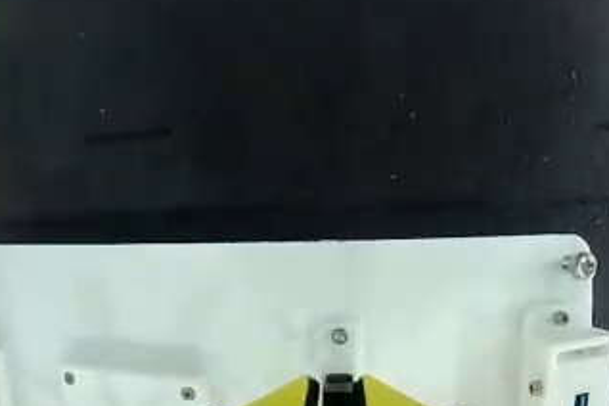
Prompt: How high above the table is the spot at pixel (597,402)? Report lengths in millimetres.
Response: 29

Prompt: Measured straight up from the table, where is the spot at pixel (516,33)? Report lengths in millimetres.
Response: 0

